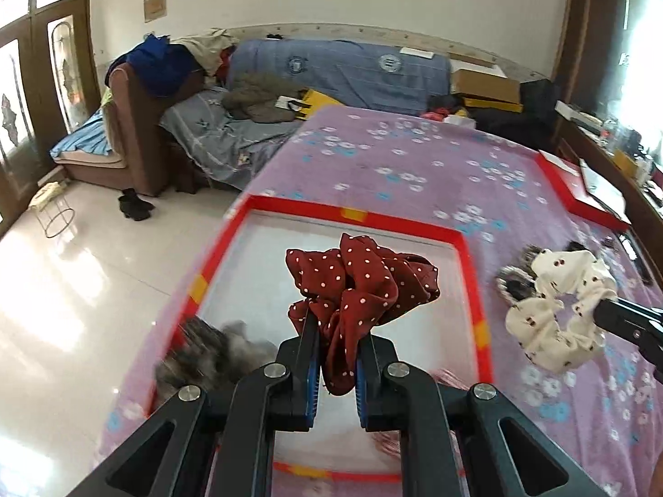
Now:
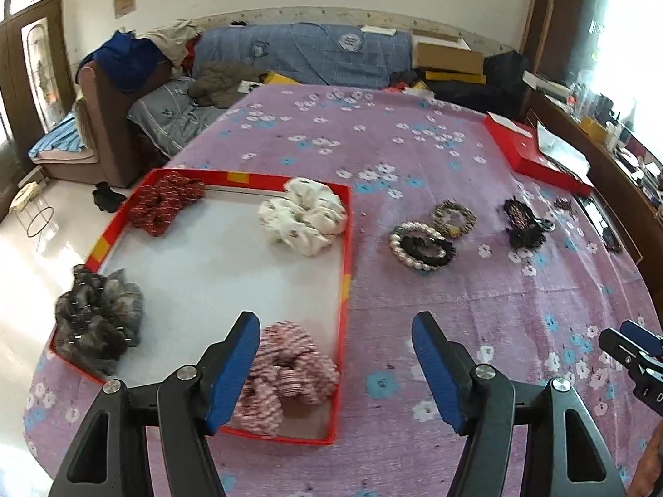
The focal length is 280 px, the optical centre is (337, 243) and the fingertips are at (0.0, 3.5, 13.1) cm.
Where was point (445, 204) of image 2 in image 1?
[531, 248]
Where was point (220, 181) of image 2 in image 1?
[331, 216]
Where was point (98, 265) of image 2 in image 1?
[197, 307]
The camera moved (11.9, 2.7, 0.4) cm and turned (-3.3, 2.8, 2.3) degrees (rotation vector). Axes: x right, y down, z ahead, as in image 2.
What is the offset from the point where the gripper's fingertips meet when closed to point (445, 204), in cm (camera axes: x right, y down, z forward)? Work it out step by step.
Match in image 1: (531, 248)
Lens distortion: too large to triangulate
Estimated depth: about 33.7 cm
Right of the camera: about 13.9 cm
Down from the camera: about -5.0 cm
Offset = (right, down, depth) - fingertips = (13.9, -5.0, 33.7) - (0.0, 3.5, 13.1) = (13.9, -8.5, 20.6) cm
Would closing now pinch that exact spot? no
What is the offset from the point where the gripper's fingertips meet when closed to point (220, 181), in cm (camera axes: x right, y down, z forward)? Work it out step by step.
Match in image 1: (331, 216)
Lens distortion: too large to triangulate
Estimated depth: about 31.8 cm
Right of the camera: about -14.4 cm
Down from the camera: about -7.7 cm
Offset = (right, down, depth) - fingertips = (-14.4, -7.7, 31.8) - (0.0, 3.5, 13.1) = (-14.4, -11.2, 18.7) cm
Would closing now pinch that exact spot? no
